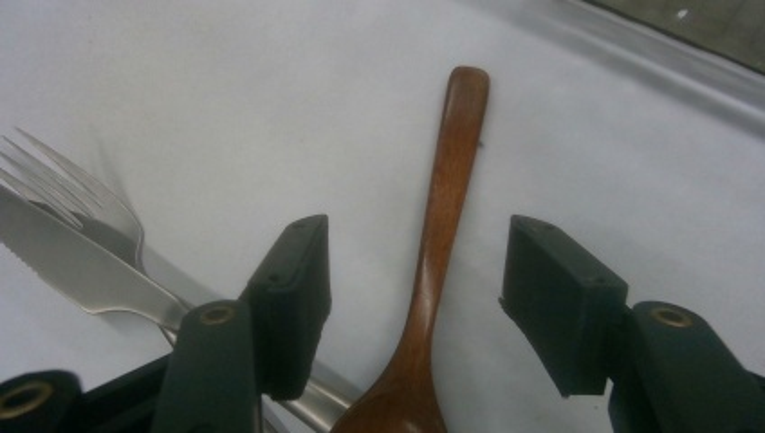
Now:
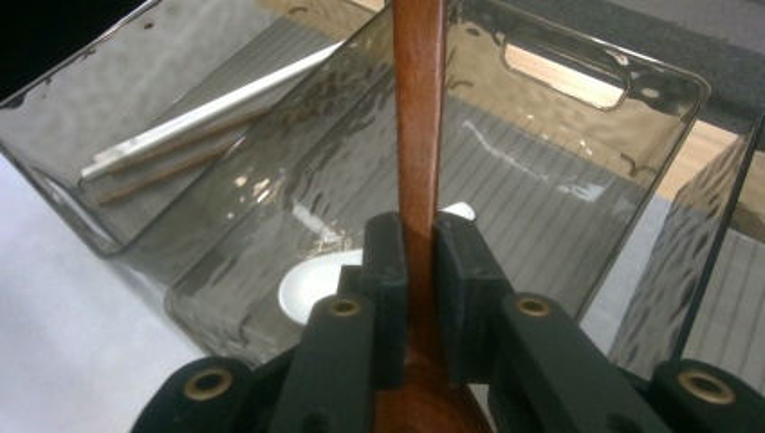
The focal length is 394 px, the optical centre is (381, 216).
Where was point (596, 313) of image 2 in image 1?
out of view
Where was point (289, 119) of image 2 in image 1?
out of view
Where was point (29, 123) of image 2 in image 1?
out of view
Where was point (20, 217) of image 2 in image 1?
out of view
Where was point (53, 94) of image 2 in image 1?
out of view
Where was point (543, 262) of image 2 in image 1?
out of view
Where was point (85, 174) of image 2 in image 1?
out of view
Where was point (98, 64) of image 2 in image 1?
out of view
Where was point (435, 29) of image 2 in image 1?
moved
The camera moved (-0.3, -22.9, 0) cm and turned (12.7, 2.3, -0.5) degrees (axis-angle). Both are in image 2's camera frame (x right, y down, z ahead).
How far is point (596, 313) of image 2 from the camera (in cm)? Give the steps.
In image 1: out of view, so can't triangulate
Depth ~ 23.2 cm
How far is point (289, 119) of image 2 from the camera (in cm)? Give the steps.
In image 1: out of view, so can't triangulate
Depth ~ 23.9 cm
